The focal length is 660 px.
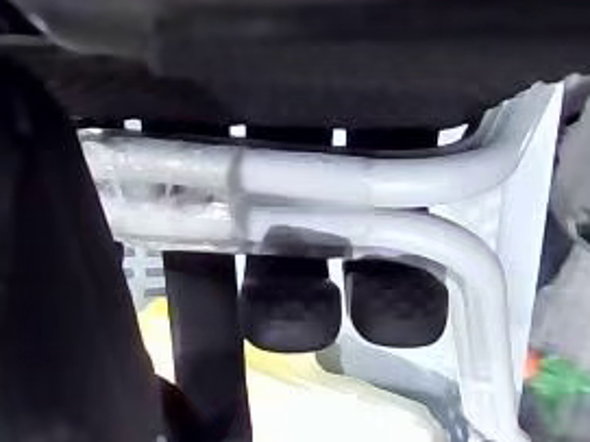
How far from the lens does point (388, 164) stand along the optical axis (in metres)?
0.082

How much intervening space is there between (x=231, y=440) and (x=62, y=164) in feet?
0.222

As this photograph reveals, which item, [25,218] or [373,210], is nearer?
[25,218]

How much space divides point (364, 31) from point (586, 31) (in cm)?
1.9

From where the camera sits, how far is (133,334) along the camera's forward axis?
6.6 cm

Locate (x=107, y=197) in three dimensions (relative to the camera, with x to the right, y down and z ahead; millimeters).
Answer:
(-25, -3, 88)

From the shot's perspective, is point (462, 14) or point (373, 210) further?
point (373, 210)

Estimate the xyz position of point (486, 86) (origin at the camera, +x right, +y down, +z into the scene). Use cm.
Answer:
(1.7, -1.2, 6.0)

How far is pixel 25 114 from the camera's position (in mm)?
52

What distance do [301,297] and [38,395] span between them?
0.062 metres

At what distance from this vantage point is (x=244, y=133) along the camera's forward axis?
0.085 meters

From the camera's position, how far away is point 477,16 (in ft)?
0.167

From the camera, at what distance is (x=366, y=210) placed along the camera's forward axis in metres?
0.087

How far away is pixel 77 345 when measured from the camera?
5.5 cm

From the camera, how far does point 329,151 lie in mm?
83

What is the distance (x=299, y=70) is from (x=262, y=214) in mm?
35

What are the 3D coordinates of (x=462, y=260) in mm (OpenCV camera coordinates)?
(25, 6, 98)

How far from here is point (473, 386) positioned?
0.135 metres

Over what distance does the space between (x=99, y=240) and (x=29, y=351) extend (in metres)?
0.013
